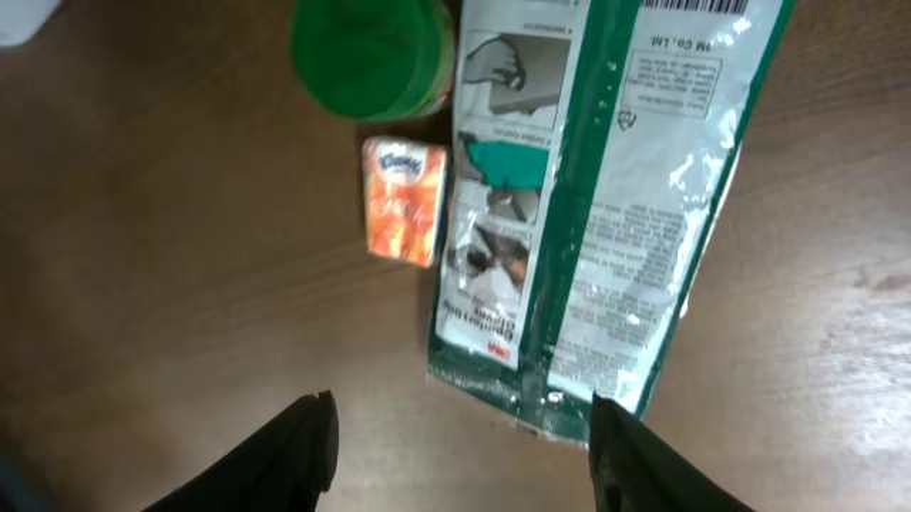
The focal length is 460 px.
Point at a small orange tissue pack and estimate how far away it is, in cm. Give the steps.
Position in the image: (403, 162)
Endpoints: (393, 257), (407, 140)
Apparent size = sqrt((407 - 393)^2 + (257 - 140)^2) = 118 px
Physical size ≈ 7.5 cm
Depth = focal length * physical size / apparent size = 460 * 7.5 / 118 = 29.2 cm
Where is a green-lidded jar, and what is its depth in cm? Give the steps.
Position in the image: (372, 44)
Endpoints: (293, 60), (454, 60)
Apparent size = 454 - 293 = 161 px
Physical size ≈ 7.5 cm
Depth = focal length * physical size / apparent size = 460 * 7.5 / 161 = 21.4 cm
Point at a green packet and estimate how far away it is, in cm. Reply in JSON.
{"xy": [608, 86], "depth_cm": 20.1}
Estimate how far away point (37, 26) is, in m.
0.36
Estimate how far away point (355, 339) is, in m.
0.36
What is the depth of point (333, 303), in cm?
35.7
